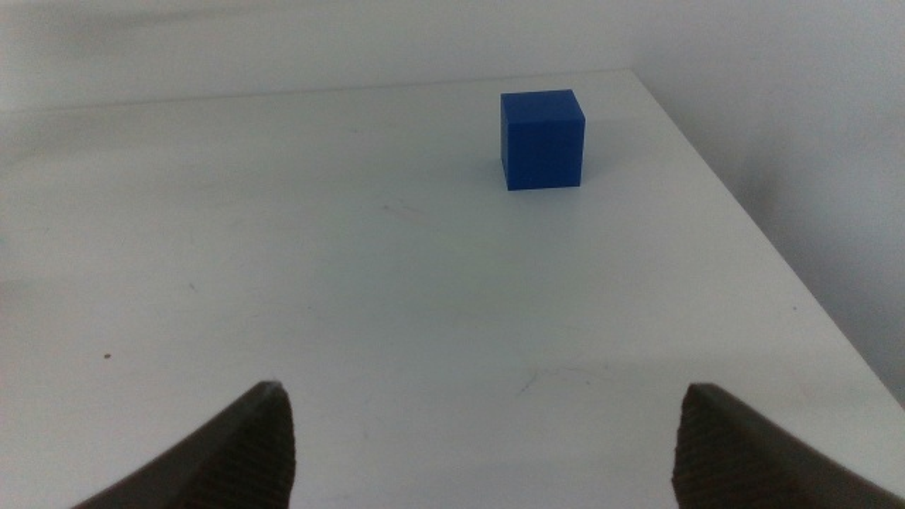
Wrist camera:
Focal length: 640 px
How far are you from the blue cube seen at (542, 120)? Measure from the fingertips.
330 mm
